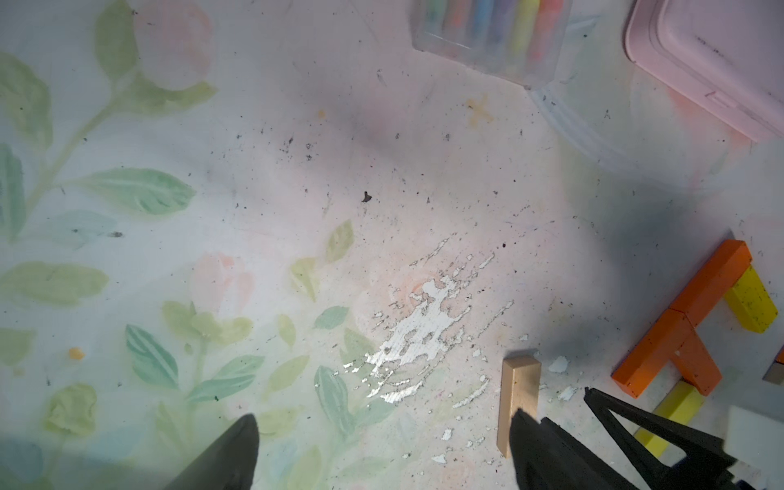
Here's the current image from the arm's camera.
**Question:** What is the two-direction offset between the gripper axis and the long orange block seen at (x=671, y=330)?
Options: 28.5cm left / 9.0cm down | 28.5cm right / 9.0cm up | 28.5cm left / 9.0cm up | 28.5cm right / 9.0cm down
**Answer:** 28.5cm right / 9.0cm down

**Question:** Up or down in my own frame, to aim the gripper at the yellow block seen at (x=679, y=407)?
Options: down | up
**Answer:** down

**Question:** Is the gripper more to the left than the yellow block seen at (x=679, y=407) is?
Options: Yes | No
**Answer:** Yes

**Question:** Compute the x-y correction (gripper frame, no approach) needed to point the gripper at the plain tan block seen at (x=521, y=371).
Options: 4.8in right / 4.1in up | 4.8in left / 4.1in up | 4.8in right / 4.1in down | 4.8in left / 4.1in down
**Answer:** 4.8in right / 4.1in down

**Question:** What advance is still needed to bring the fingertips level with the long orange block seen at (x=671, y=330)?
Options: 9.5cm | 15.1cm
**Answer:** 15.1cm

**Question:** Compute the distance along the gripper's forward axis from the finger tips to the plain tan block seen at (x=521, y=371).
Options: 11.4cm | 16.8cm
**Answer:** 11.4cm

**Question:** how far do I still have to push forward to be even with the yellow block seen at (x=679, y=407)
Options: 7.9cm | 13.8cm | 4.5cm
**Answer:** 13.8cm

